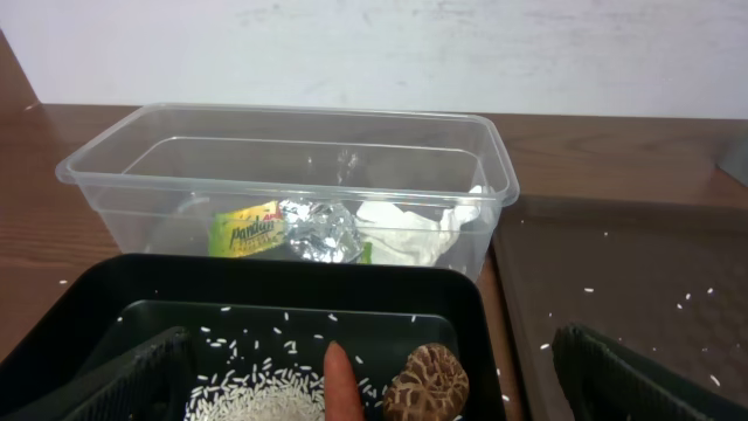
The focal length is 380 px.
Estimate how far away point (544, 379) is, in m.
0.242
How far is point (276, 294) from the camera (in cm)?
28.3
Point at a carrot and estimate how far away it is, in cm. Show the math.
Position in the image: (339, 385)
Opposite edges: (326, 382), (356, 380)
Apparent size = √((356 − 326)² + (382 − 380)²) = 30 px
Actual size ≈ 1.8 cm
Distance from the camera = focal length × actual size / apparent size = 380 × 1.8 / 30 = 22.8 cm
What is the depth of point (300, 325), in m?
0.273
